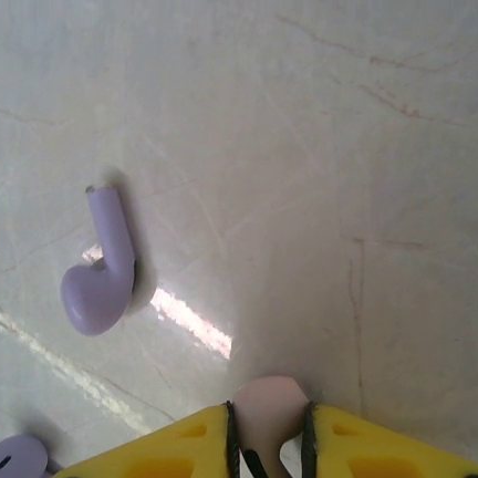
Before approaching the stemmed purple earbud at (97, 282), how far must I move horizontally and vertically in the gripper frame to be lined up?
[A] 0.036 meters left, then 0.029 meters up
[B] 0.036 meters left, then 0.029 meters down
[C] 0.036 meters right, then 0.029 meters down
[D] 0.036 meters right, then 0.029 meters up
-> A
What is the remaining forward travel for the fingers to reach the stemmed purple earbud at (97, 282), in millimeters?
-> 12 millimeters.
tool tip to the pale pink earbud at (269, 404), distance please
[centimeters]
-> 0.9 centimeters.
